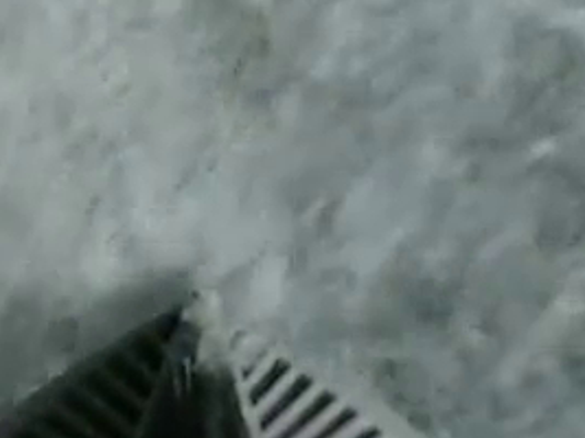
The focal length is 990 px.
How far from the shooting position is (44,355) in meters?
0.131

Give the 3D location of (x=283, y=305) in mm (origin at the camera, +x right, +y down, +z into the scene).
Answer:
(-1, 11, 125)

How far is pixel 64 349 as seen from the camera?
0.427 ft

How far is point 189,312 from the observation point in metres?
0.127

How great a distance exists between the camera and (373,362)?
12.3 centimetres

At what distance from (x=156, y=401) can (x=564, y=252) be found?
1.98 inches

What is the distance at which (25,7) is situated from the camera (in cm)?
12.9

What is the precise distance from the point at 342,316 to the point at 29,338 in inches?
1.66

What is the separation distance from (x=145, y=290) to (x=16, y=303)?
18 mm

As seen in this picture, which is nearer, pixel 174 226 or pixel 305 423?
pixel 305 423

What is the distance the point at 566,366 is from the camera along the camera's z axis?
0.389 ft

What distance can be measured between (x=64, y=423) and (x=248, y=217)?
0.035 metres

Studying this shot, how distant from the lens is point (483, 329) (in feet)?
0.394

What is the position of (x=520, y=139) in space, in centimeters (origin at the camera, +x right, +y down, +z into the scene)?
(2.7, -1.0, 11.8)

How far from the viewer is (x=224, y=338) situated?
0.126 m

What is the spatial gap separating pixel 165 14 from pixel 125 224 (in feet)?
0.091

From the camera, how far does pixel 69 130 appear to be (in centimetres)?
12.9

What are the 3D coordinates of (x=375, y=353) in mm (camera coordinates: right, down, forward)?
(10, 17, 123)

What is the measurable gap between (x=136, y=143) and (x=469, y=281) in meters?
0.046
